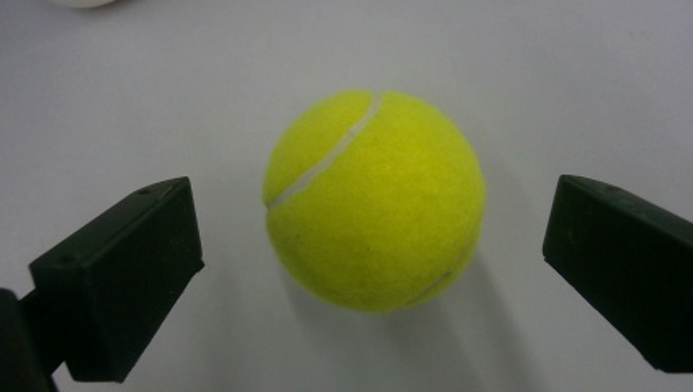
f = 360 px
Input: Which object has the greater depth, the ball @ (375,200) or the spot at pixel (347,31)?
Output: spot at pixel (347,31)
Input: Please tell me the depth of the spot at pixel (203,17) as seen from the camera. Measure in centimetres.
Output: 16.7
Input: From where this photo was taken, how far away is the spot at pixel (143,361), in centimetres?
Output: 13.6
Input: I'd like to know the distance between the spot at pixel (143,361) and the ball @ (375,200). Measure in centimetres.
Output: 12.0
